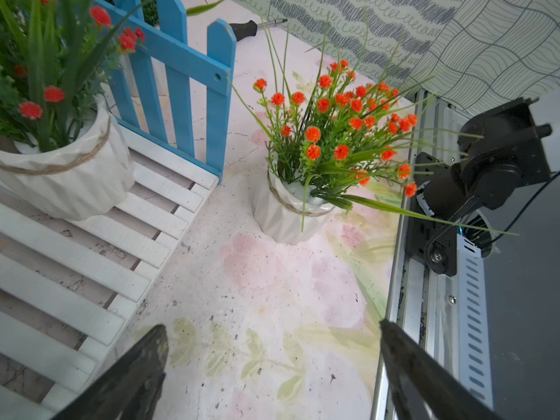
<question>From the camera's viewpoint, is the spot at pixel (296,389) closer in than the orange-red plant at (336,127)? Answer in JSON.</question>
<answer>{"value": false}</answer>
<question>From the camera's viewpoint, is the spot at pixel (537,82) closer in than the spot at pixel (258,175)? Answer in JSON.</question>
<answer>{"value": false}</answer>
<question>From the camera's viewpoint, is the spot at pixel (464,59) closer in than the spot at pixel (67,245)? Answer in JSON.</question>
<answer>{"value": false}</answer>
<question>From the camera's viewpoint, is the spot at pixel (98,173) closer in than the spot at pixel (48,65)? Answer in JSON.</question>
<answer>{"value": false}</answer>
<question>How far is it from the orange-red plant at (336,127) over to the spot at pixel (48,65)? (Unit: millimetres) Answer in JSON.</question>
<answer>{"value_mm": 182}</answer>
